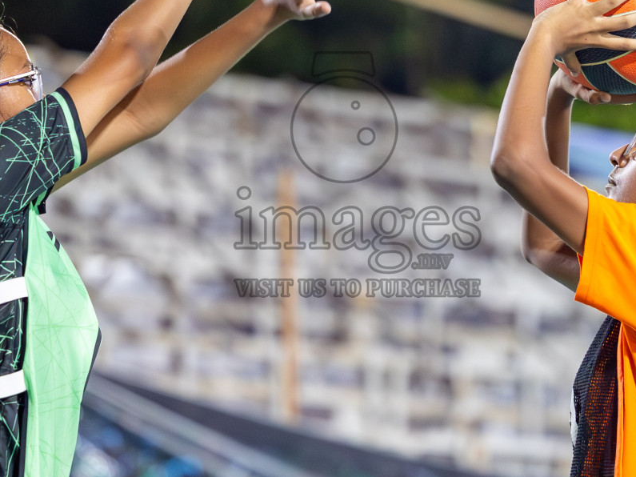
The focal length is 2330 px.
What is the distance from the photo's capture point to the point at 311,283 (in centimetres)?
1398

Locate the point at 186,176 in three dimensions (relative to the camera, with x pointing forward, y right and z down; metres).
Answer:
(15.88, -0.90, -0.42)

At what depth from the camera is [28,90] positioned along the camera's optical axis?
350cm

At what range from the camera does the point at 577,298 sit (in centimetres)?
334

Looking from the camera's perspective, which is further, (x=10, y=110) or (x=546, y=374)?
(x=546, y=374)

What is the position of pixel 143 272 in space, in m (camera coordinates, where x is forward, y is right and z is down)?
(12.79, -0.96, 0.19)

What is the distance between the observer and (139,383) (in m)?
8.04

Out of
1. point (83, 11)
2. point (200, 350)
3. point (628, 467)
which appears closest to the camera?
point (628, 467)

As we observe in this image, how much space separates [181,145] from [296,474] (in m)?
7.84

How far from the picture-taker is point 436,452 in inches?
506

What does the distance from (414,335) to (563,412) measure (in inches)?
41.3

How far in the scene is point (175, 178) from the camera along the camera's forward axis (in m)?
15.7

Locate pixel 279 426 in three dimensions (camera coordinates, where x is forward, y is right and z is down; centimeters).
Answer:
(838, -14, 68)

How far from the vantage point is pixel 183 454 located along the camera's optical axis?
26.5 ft

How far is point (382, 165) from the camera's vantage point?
15839 millimetres

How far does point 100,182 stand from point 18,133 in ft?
38.1

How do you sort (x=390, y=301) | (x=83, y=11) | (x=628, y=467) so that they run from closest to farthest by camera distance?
1. (x=628, y=467)
2. (x=390, y=301)
3. (x=83, y=11)

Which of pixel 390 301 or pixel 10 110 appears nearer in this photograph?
pixel 10 110

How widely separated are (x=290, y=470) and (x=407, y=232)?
8.58m

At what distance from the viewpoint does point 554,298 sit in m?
16.4

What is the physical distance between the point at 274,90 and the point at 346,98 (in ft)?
6.20

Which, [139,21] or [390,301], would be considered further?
[390,301]

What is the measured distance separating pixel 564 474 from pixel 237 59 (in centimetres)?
955
